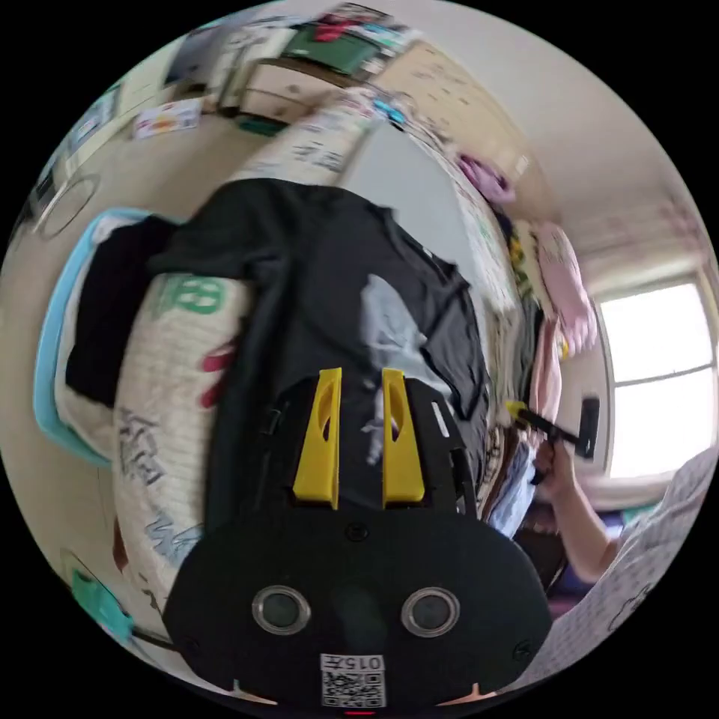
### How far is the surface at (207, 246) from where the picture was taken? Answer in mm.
Depth: 174 mm.

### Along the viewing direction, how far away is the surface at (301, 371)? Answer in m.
Around 0.204 m.

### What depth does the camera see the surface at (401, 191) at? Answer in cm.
Estimated at 39.0 cm.

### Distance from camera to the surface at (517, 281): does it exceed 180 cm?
no

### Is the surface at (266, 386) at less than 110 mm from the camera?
no

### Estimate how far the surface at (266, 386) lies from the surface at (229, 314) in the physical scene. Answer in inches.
Best guess: 3.3 in.

